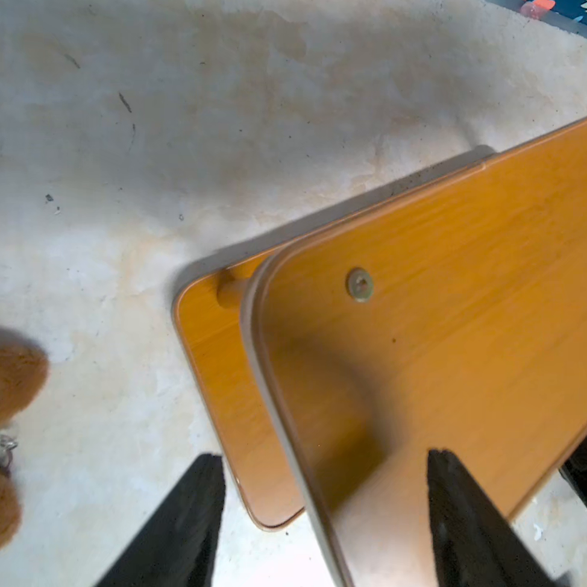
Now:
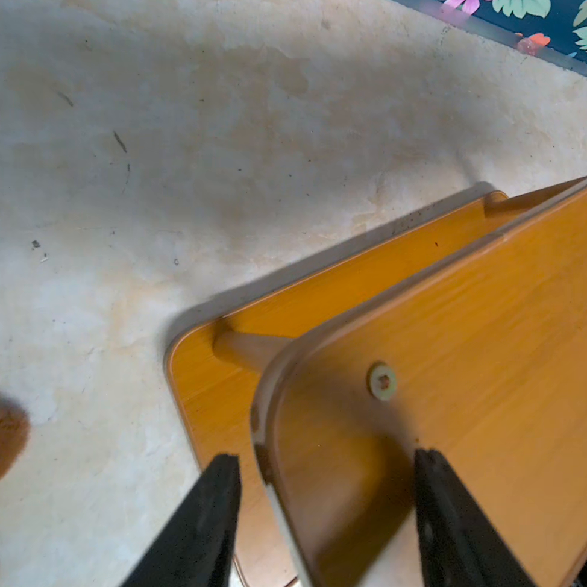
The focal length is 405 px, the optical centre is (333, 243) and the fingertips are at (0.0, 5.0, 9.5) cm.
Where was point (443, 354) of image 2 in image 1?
[420, 267]
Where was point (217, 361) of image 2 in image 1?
[222, 308]
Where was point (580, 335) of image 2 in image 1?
[559, 263]
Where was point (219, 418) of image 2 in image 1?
[224, 362]
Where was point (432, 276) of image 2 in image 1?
[409, 196]
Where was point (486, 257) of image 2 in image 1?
[463, 183]
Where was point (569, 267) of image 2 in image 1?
[549, 199]
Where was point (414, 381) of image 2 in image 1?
[392, 289]
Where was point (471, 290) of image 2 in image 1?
[449, 213]
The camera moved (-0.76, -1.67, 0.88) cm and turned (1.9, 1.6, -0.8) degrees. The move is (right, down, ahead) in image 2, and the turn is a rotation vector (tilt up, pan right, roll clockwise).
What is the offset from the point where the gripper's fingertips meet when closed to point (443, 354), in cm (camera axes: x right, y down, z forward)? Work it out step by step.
In image 1: (420, 267)
Lens distortion: small, but non-square pixels can throw off triangulation
Estimated depth ~ 10.6 cm
Right of the camera ~ 2.9 cm
Down from the camera ~ 2.7 cm
From the fingertips = (right, down, depth) - fingertips = (2.9, 2.7, 10.6) - (0.0, 5.0, 9.5) = (2.9, -2.3, 1.1) cm
If I closed now, would that point be between the fingertips? no
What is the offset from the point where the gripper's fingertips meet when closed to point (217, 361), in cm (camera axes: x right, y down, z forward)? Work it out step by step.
In image 1: (222, 308)
Lens distortion: small, but non-square pixels can throw off triangulation
Estimated depth ~ 20.9 cm
Right of the camera ~ -5.9 cm
Down from the camera ~ 5.7 cm
From the fingertips = (right, down, depth) - fingertips = (-5.9, 5.7, 20.9) - (0.0, 5.0, 9.5) = (-5.9, 0.7, 11.4) cm
If I closed now, would that point be between the fingertips? no
